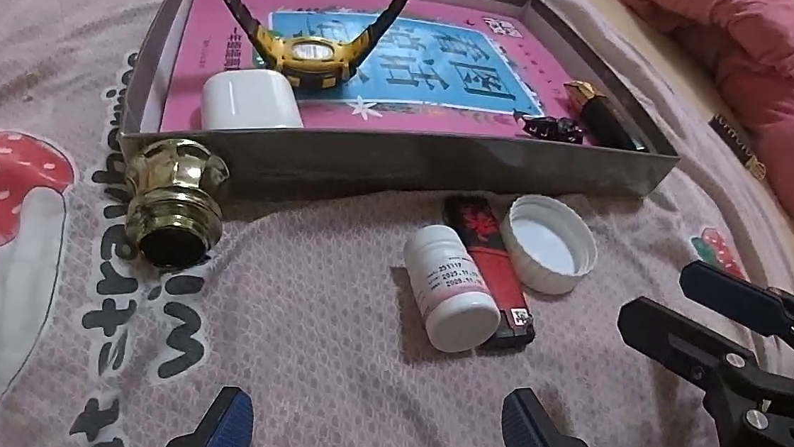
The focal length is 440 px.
If you scanned the image starting at its left edge, which would you reach last, the yellow watch at 315,56 or the white pill bottle at 453,287? the white pill bottle
Flicking between left and right images of a stereo camera here, which would appear to jump less: the black hair clip at 552,127 or the brass fitting at 173,205? the black hair clip
Measuring in pixels up from the bottom edge of the photo, is the brass fitting at 173,205 at a lesser height than the white pill bottle at 453,287? no
If crop_x is updated from the yellow watch at 315,56's center x to the white cap at 552,244's center x, does the crop move toward the right or left? right
Suppose a robot drags the white cap at 552,244 a little to the left. Relative to the image, is that away from the centre or toward the centre? toward the centre
